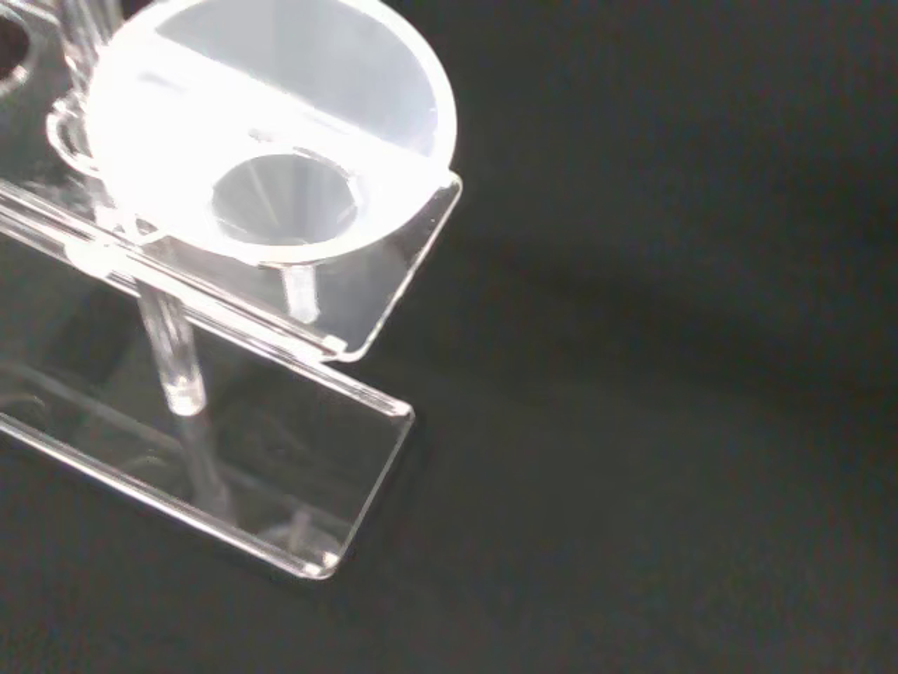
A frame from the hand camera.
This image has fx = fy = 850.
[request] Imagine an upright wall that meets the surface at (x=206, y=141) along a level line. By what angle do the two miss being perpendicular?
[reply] 21 degrees
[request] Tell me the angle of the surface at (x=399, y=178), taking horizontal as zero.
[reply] 30 degrees
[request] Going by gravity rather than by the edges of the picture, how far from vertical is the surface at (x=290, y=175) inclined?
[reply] 64 degrees
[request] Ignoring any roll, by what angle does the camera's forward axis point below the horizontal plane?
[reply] 58 degrees
